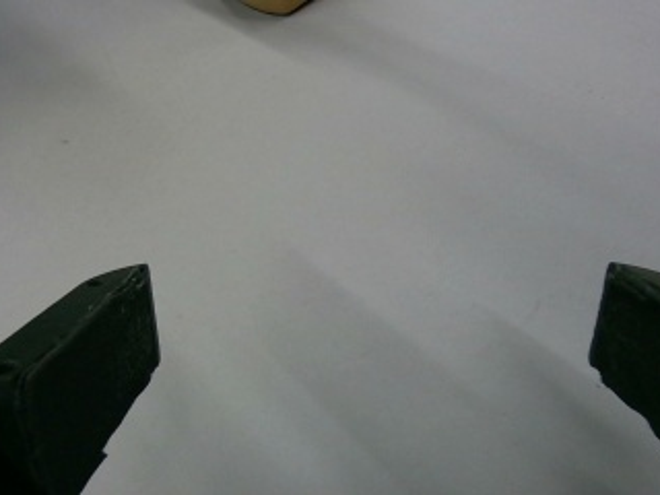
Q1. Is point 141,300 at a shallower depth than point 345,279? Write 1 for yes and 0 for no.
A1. 1

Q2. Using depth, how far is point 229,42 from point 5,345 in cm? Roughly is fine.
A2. 19

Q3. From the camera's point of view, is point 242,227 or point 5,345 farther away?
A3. point 242,227

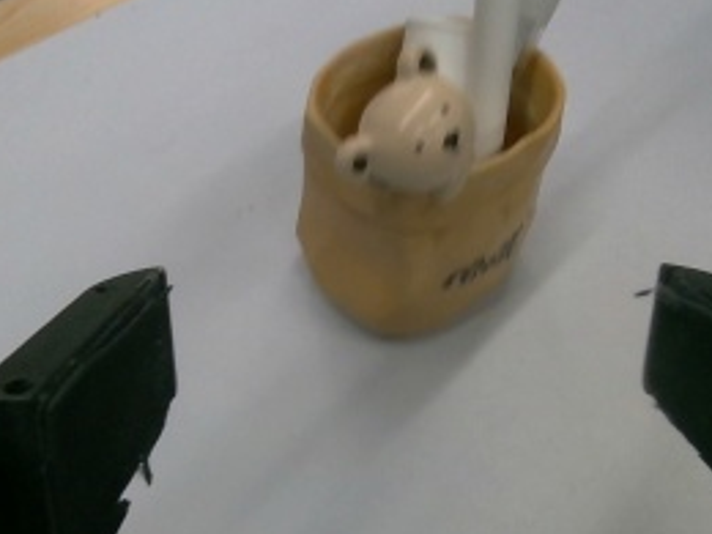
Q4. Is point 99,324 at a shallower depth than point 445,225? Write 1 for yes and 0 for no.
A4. 1

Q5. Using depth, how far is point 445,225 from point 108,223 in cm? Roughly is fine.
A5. 15

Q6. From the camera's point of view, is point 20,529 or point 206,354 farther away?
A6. point 206,354

